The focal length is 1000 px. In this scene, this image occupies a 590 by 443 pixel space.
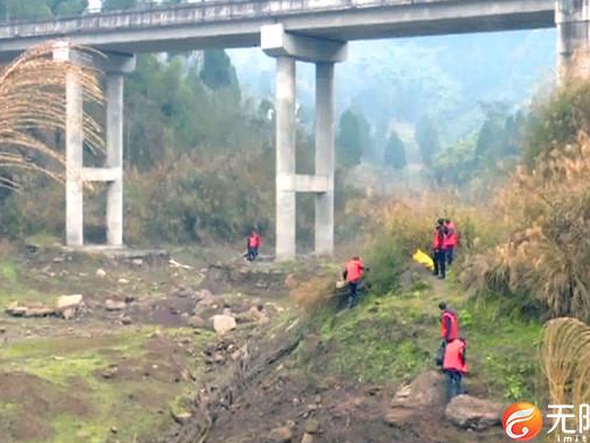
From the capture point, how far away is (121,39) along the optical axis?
4132 cm

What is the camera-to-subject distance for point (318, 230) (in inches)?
1613

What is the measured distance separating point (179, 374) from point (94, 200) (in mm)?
27973

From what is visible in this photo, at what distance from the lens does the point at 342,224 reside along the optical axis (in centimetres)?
5189

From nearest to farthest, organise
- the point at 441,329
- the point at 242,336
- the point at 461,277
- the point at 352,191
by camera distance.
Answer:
the point at 441,329 → the point at 461,277 → the point at 242,336 → the point at 352,191

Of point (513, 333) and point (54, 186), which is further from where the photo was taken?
point (54, 186)

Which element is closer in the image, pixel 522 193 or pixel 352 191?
pixel 522 193

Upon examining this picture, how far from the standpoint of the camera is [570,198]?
14954 mm

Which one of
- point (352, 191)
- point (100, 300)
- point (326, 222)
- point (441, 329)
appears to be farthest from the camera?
point (352, 191)

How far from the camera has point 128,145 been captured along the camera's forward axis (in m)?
55.0

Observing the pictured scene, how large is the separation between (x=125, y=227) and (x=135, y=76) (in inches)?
496

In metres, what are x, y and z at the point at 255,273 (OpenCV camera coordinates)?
(-1.38, 1.83, 35.30)

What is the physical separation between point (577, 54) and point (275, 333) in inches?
426

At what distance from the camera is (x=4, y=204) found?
46299mm

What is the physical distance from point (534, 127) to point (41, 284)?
912 inches

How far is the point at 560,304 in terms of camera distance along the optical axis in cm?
1426

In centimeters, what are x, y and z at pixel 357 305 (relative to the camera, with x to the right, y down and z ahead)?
(112, 149, 1796)

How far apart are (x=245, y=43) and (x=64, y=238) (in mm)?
12257

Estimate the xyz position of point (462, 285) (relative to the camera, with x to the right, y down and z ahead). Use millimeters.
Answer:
(2839, 1078, 17032)

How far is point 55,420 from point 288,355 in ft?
14.0

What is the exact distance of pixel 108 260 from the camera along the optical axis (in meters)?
41.3

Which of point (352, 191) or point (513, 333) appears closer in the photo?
point (513, 333)

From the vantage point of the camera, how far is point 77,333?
1093 inches
